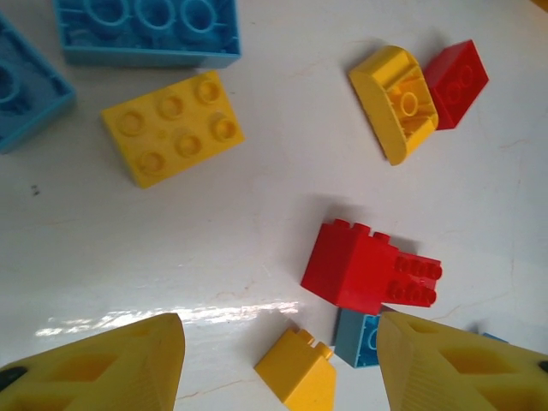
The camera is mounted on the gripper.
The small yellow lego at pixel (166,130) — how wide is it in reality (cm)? 3.0 cm
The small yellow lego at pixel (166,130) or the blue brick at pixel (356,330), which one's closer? the small yellow lego
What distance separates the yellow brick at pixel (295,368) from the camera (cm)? 16.5 cm
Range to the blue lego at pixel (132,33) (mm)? 122 mm
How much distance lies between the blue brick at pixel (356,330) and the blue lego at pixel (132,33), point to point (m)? 0.179 m
